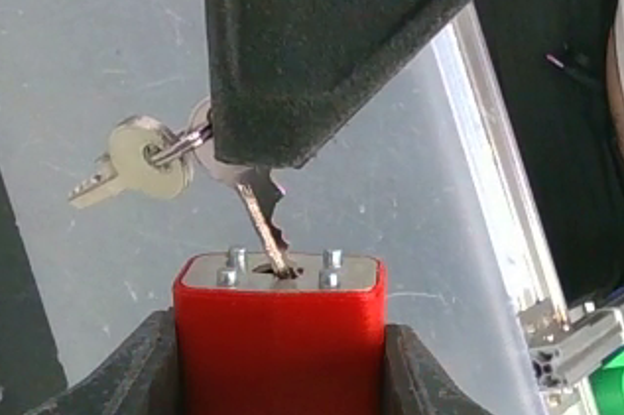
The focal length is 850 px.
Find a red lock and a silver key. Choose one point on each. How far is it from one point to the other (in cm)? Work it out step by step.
Red lock: pixel (278, 337), depth ≈ 13.1 cm
Silver key: pixel (134, 170), depth ≈ 13.3 cm
Gap across the image ≈ 3.4 cm
Depth gap = 13.3 - 13.1 = 0.2 cm
Distance = sqrt(gap across the image^2 + depth gap^2) = sqrt(3.4^2 + 0.2^2) = 3.4 cm
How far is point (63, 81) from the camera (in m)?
0.415
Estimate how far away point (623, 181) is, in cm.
96.6
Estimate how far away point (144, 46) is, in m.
0.457
